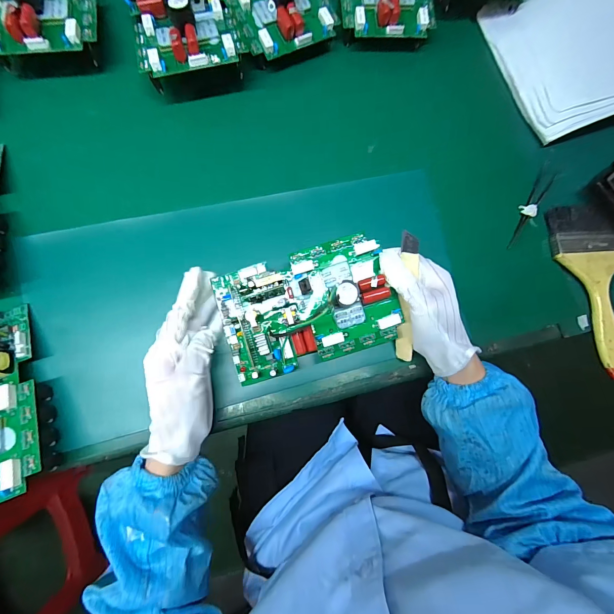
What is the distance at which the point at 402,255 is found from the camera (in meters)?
0.321

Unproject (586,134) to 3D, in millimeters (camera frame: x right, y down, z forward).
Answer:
(373, -230, 423)

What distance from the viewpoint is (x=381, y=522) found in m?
0.275

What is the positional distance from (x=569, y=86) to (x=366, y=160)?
27.4 centimetres

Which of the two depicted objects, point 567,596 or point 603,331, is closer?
point 567,596

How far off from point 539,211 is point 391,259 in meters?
0.235

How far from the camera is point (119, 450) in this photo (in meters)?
0.338

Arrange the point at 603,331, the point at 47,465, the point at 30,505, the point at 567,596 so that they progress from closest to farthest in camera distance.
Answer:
the point at 567,596 < the point at 47,465 < the point at 603,331 < the point at 30,505

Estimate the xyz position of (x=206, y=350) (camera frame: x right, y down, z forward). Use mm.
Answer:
(-92, 40, 292)

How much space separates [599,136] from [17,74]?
727 millimetres

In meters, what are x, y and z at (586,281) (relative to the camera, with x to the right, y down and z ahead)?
(0.343, -0.031, 0.390)

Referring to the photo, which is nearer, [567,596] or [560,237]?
[567,596]

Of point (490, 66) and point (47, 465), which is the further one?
point (490, 66)

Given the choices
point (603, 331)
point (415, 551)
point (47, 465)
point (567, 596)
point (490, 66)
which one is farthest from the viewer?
point (490, 66)

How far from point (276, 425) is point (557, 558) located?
0.357 metres

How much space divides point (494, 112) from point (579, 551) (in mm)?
504

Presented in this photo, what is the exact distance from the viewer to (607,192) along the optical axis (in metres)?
0.390

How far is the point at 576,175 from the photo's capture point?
0.410m

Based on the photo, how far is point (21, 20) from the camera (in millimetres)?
318

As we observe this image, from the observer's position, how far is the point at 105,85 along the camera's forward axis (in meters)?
0.398

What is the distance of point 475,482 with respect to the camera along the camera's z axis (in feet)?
1.081

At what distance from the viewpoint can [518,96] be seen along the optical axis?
1.387 ft

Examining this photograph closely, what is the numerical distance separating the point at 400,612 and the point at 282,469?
0.324m
